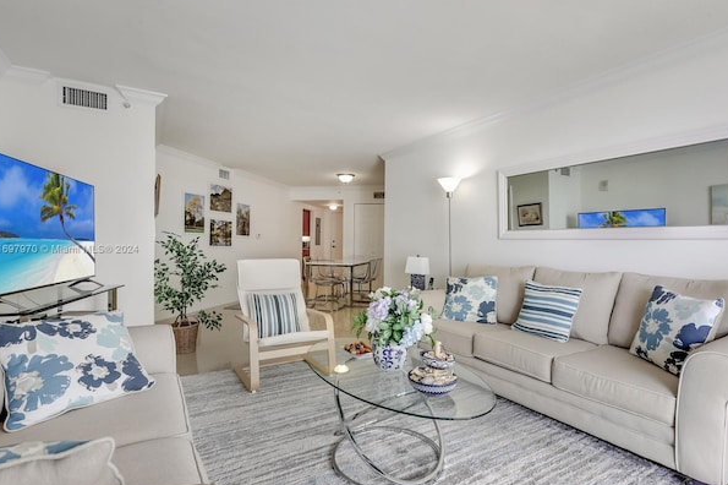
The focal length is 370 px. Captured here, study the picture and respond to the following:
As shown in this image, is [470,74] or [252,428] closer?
[252,428]

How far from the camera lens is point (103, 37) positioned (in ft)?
8.22

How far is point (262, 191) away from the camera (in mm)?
7876

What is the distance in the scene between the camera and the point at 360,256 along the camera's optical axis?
28.4 feet

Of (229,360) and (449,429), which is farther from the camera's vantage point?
(229,360)

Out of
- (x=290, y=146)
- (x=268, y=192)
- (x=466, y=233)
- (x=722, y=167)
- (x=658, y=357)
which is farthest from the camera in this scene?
(x=268, y=192)

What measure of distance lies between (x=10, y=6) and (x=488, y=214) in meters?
3.90

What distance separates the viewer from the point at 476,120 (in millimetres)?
3968

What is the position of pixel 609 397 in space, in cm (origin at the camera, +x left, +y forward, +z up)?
(-128, 189, -80)

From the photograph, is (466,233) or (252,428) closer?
(252,428)

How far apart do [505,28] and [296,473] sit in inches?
109

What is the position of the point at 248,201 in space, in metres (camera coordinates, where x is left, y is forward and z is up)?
(2.25, 7.44, 0.80)

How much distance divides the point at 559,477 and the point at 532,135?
2.82 m

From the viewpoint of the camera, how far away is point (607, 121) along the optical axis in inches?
115

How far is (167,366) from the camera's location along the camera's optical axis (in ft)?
6.26

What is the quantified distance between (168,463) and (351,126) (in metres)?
3.78

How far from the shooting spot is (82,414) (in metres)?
1.41

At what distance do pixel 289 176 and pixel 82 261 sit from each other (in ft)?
16.5

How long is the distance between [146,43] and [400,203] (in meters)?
3.44

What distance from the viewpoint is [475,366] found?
2728 mm

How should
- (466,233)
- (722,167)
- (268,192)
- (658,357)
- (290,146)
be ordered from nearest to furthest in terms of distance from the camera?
(658,357)
(722,167)
(466,233)
(290,146)
(268,192)

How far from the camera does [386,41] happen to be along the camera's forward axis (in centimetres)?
246

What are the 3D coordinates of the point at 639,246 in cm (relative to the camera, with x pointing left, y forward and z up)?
(-204, 272, -3)
